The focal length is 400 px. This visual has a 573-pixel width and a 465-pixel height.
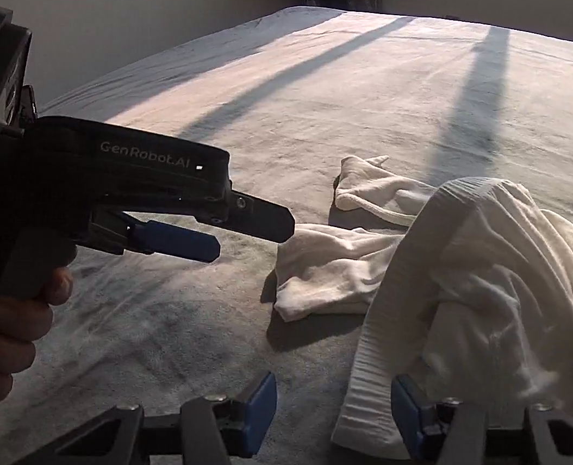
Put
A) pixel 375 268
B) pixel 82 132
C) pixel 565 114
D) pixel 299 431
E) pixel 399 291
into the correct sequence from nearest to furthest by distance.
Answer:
pixel 82 132 < pixel 299 431 < pixel 399 291 < pixel 375 268 < pixel 565 114

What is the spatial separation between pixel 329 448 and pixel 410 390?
9.3cm

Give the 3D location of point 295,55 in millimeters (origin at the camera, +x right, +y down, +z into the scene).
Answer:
(12, -414, 877)

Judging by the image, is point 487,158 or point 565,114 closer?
point 487,158

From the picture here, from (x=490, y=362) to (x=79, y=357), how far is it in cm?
25.3

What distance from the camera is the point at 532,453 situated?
0.057 m

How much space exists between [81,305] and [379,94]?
19.03 inches

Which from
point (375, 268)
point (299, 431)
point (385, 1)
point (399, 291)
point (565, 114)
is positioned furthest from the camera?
point (385, 1)

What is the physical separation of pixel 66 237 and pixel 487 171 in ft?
1.171

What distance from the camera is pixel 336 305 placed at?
241mm

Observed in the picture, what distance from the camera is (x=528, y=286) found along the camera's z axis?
17.8 cm

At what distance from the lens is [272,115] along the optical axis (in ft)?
1.773

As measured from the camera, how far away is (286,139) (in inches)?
18.43

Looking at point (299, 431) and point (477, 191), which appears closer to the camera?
point (299, 431)

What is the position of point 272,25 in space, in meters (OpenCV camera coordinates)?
(-0.073, -0.790, 1.394)

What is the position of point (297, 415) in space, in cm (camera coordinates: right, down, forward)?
(0.4, 9.2, 18.9)

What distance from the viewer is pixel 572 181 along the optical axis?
32.8 cm

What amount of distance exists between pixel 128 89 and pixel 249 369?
0.889m

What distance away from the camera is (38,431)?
197 mm

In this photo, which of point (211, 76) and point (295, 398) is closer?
point (295, 398)

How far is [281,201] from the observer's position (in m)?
0.352

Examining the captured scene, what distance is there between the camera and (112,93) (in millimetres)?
903

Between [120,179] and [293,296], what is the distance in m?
0.142
